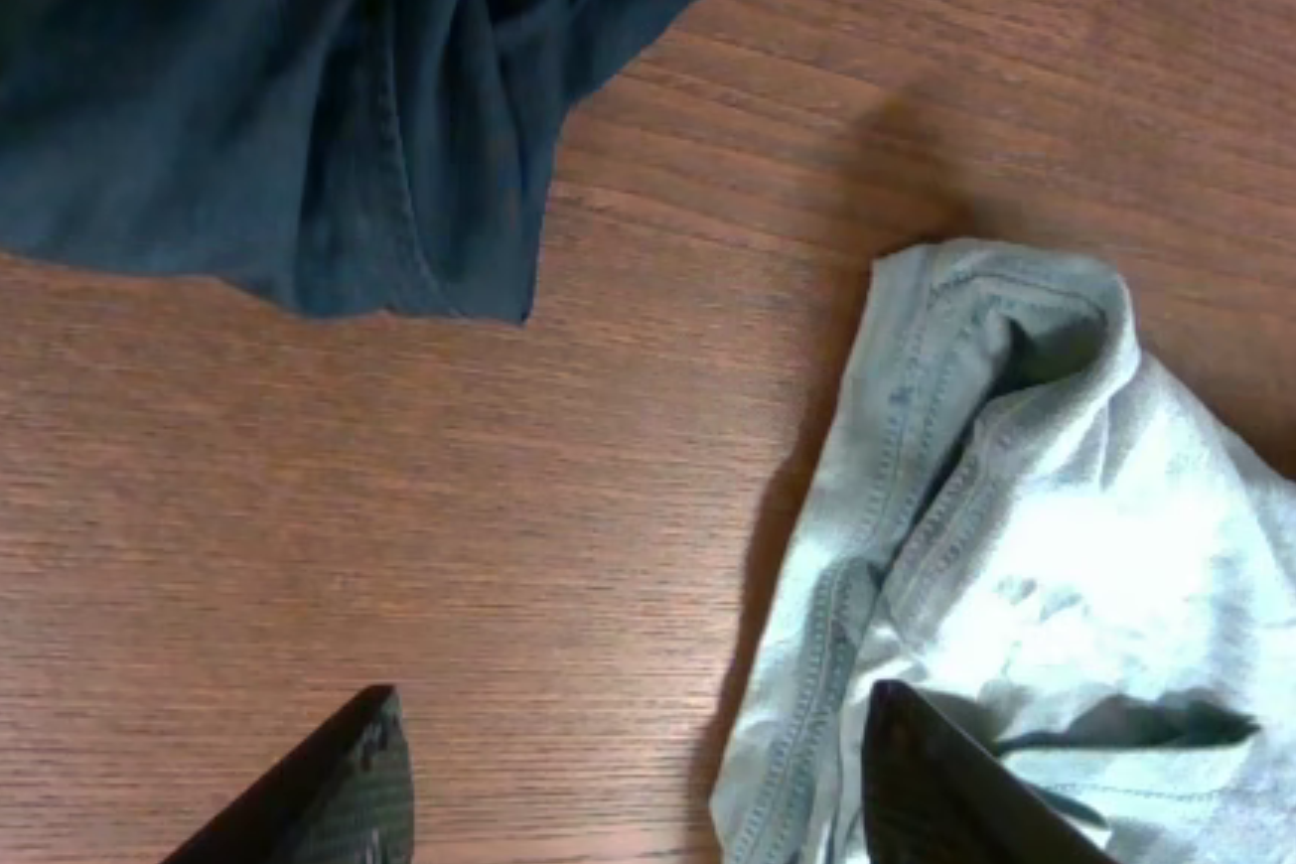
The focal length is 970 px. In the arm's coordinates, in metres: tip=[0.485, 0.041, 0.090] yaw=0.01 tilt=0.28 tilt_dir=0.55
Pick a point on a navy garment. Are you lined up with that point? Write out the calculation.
Navy garment: pixel (135, 34)
Going straight down, the gripper lands at: (515, 415)
Offset right in the picture ≈ -0.047 m
Offset up in the picture ≈ 0.066 m
Picture right, in the arm's axes = (cos(yaw), sin(yaw)) = (cos(0.01), sin(0.01)) = (1.000, 0.010)
Picture up, in the arm's axes = (-sin(yaw), cos(yaw)) = (-0.010, 1.000)
Move = offset right × picture right + offset up × picture up = -0.047 × (1.000, 0.010) + 0.066 × (-0.010, 1.000) = (-0.048, 0.066) m
Goal = tip + move = (0.485, 0.041) + (-0.048, 0.066) = (0.437, 0.107) m
Length of the move = √((-0.048)² + 0.066²) = 0.082 m
Lined up (within 0.02 m)? 0.082 ≥ 0.02, so no
